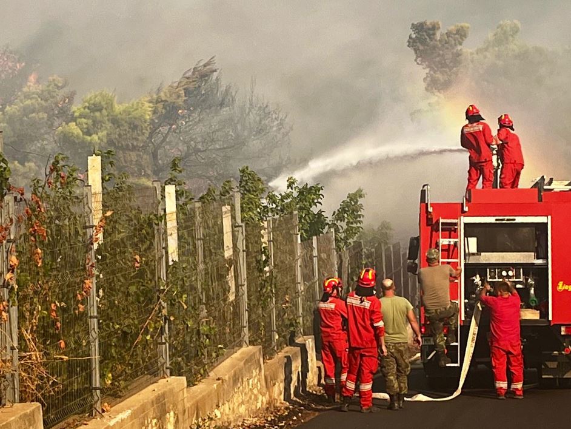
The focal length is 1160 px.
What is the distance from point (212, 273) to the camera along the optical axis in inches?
456

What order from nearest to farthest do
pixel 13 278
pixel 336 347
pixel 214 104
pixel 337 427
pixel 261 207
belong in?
pixel 13 278 < pixel 337 427 < pixel 336 347 < pixel 261 207 < pixel 214 104

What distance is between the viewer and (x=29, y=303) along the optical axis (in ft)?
24.0

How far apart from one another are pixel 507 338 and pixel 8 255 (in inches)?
338

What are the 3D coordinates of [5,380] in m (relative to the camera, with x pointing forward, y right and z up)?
(6.96, -1.67, -0.99)

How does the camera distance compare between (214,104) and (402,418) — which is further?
(214,104)

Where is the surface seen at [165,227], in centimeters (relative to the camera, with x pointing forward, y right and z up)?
(991, -102, -11)

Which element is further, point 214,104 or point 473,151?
point 214,104

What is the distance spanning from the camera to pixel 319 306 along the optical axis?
13.7 m

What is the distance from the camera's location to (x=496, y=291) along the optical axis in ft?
47.1

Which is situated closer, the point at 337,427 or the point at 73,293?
the point at 73,293

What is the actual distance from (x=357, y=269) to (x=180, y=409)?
12328 millimetres

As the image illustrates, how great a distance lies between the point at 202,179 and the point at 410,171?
40.8 ft

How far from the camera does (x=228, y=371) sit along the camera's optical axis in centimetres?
1120

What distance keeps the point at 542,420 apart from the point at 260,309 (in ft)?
11.9

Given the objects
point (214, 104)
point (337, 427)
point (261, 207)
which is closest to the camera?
point (337, 427)

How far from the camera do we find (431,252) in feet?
48.8

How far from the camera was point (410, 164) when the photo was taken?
6844cm

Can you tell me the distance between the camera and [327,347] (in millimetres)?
13836

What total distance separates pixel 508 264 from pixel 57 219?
30.0ft

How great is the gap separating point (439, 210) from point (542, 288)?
6.09ft

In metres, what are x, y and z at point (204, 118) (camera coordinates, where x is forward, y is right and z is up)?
(76.12, -5.29, 6.30)

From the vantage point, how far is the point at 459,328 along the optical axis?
50.1 ft
